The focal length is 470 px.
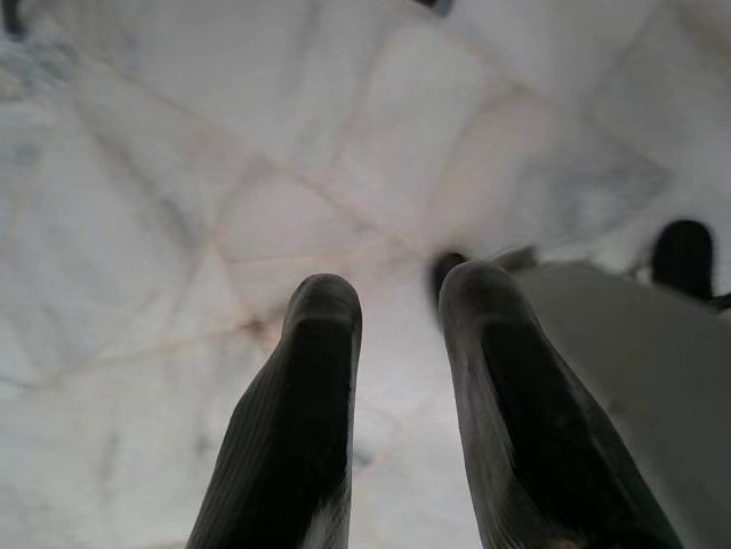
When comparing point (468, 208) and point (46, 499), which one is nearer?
point (468, 208)

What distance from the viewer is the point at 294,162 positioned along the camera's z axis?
65.2 cm

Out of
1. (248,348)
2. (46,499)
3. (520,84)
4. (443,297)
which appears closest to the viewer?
(443,297)

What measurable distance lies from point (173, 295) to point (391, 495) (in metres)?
0.442

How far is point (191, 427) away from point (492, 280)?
29.08 inches

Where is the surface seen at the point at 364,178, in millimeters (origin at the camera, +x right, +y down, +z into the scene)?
(-6, -129, 641)

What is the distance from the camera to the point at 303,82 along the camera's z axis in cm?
63.7

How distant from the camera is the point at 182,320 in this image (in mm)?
703

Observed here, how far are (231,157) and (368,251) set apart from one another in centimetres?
23.7

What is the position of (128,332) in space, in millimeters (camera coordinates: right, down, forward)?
(-373, 91, 720)

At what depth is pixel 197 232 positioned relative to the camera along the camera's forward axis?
0.684 m

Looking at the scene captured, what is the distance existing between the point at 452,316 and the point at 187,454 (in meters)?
0.758

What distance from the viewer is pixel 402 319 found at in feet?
2.157

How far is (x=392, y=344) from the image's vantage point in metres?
0.664

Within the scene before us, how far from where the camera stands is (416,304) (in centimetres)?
65.2

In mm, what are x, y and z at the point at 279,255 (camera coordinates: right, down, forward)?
(-129, -26, 671)

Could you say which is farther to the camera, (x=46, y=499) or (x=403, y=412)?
(x=46, y=499)

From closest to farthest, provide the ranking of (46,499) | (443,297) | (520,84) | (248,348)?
(443,297), (520,84), (248,348), (46,499)

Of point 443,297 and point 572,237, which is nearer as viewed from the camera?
point 443,297

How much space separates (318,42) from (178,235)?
337mm

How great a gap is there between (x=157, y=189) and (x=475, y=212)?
461mm

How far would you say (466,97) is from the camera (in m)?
0.612

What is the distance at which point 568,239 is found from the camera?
2.029 ft
